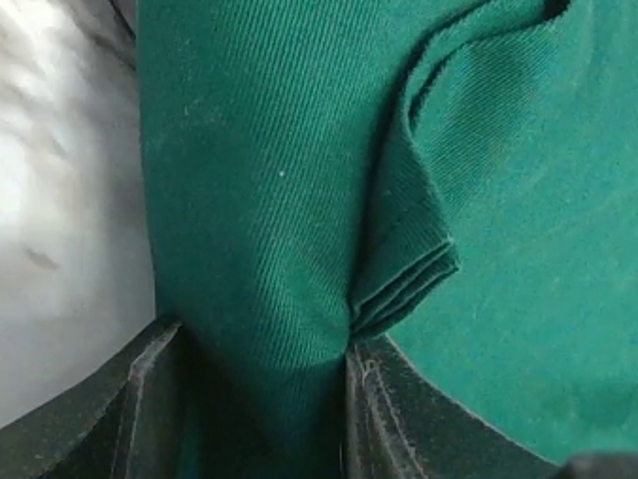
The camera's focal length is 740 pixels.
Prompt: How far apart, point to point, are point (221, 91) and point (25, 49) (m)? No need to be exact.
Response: About 0.04 metres.

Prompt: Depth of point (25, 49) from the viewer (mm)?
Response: About 126 millimetres.

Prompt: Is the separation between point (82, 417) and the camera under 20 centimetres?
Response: Yes.

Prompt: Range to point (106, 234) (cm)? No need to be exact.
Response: About 14 centimetres.

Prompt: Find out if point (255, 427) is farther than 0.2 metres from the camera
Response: No.

